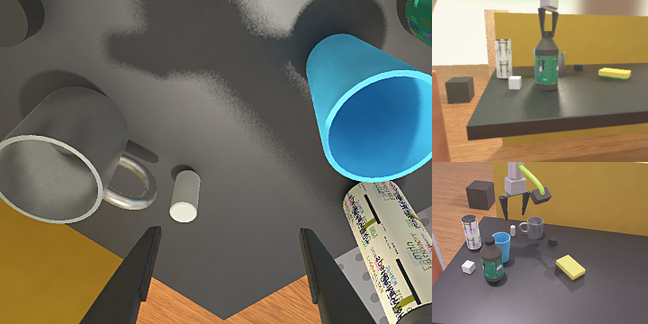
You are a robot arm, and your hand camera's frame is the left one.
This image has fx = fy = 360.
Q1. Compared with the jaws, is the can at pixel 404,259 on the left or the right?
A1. Right

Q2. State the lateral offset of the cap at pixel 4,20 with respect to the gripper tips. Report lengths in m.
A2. 0.142 m to the left

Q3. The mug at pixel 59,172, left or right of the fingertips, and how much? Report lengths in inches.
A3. 5.5 in to the left

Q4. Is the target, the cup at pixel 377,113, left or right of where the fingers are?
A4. Right

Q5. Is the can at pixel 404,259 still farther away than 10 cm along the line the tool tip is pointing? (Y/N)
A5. N

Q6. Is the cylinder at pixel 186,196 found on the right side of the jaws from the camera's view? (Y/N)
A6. N

